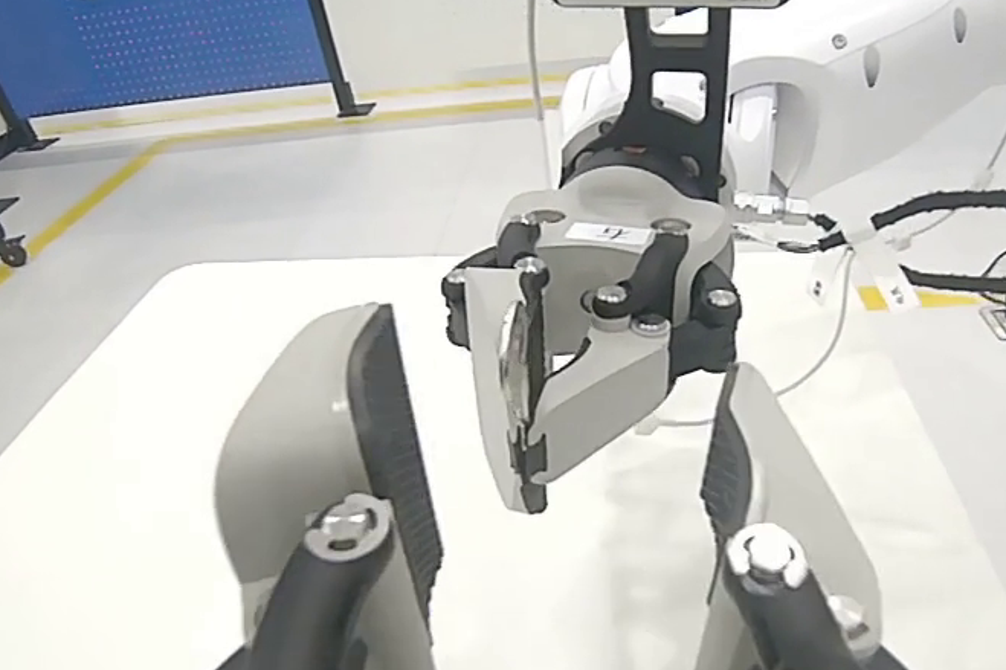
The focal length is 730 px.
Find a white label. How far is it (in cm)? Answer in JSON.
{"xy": [580, 232], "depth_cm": 22.2}
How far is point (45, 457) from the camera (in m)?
0.467
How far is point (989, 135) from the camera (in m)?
2.428
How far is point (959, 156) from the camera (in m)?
2.318
